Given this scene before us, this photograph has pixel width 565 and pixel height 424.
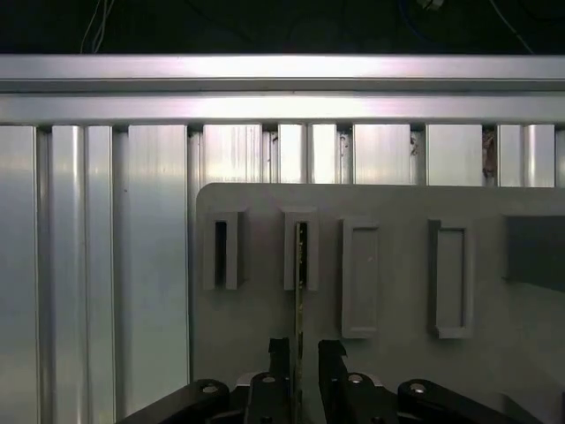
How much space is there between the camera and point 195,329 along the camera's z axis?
183 millimetres

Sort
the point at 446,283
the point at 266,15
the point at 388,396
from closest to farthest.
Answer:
1. the point at 388,396
2. the point at 446,283
3. the point at 266,15

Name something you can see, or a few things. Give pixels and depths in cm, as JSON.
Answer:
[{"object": "grey fixture plate", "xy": [397, 203], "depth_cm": 17.9}]

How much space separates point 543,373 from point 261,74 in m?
0.216

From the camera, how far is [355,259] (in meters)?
0.170

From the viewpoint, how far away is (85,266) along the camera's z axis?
185 millimetres

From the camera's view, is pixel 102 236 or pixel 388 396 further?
pixel 102 236

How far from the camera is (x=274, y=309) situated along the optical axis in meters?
0.179

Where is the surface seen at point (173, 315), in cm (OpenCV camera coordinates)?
(-5.7, 5.2, 18.4)

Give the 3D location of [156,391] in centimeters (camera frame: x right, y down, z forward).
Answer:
(-6.6, 9.3, 18.4)

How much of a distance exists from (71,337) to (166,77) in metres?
0.147

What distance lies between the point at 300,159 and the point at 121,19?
3.564 ft

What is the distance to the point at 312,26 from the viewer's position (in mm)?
1002

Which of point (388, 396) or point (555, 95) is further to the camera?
point (555, 95)

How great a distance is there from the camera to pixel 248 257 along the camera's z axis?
179mm

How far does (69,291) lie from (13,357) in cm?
4.5

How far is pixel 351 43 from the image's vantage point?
1.004 metres

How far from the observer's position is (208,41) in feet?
3.282
